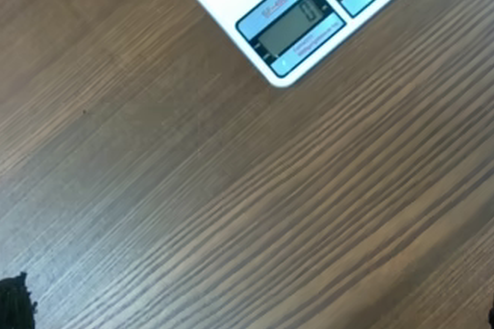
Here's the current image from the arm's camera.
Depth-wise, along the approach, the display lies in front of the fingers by thirty centimetres.
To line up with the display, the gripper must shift right.
